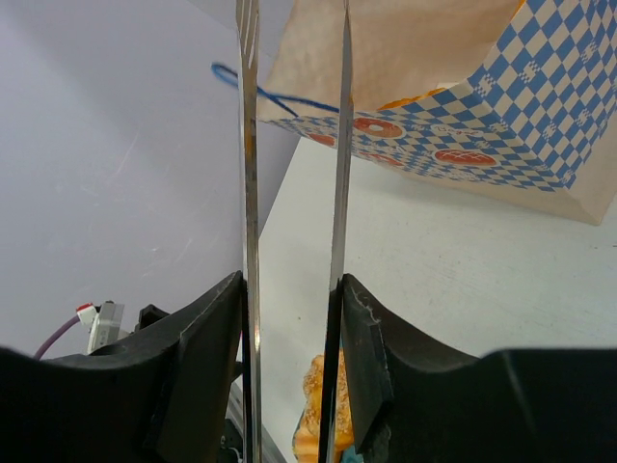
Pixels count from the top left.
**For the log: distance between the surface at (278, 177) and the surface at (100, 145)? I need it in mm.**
388 mm

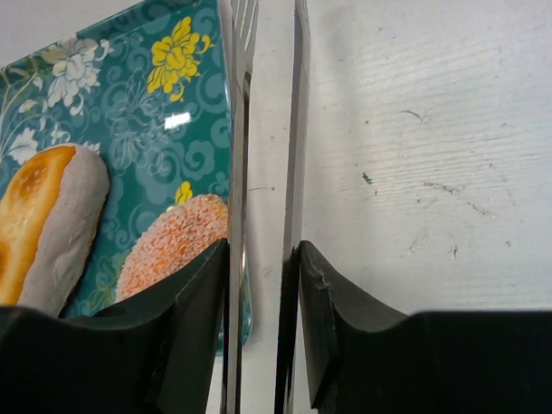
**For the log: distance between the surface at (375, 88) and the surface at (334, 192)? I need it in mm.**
69 mm

